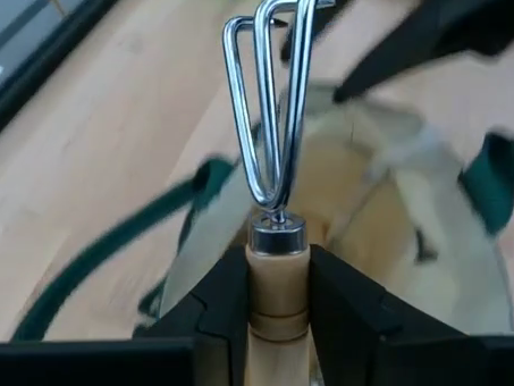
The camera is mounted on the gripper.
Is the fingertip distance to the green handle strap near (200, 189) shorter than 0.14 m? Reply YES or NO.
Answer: YES
